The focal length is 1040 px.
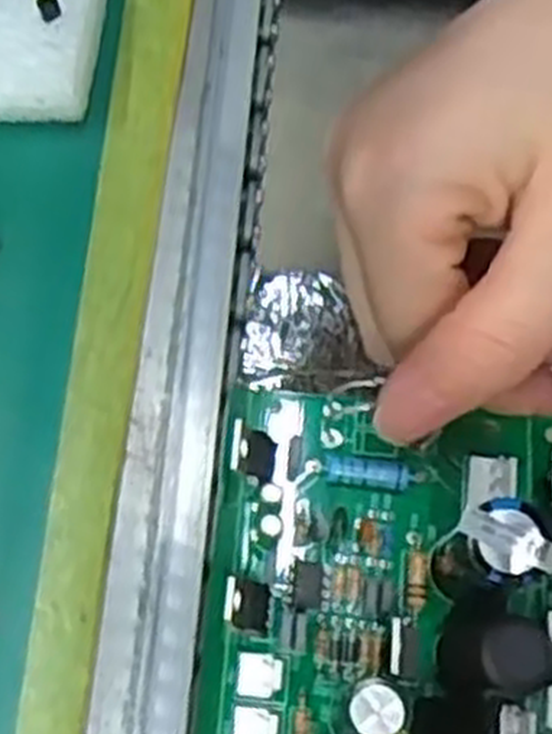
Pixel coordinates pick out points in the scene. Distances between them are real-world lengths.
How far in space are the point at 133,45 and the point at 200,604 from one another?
126 mm

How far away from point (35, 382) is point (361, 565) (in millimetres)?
77

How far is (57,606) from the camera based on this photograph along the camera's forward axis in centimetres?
19.3

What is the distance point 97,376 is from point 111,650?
5.5 cm

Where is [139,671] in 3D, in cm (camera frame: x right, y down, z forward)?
(-2.6, 5.9, 19.9)

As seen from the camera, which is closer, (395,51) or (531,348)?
(531,348)

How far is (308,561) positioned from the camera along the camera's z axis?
0.706 feet

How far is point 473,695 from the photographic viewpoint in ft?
0.628

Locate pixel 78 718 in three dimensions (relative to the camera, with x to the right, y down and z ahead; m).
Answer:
(-0.036, 0.064, 0.185)

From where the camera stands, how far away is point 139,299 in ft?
0.715

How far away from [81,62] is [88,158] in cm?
2.1

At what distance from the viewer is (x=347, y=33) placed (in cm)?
39.0

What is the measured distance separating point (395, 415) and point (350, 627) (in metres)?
0.044

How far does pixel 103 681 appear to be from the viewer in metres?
0.194

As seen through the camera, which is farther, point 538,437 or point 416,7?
point 416,7

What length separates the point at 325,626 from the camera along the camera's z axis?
0.688 feet

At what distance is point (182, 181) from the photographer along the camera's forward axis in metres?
0.232

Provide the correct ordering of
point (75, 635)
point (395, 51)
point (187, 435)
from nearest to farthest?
point (75, 635) → point (187, 435) → point (395, 51)

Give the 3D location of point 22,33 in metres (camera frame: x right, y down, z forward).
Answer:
(-0.056, -0.073, 0.227)

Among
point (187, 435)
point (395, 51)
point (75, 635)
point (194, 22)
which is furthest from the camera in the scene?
point (395, 51)

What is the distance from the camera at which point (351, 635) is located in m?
0.209

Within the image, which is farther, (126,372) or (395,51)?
(395,51)
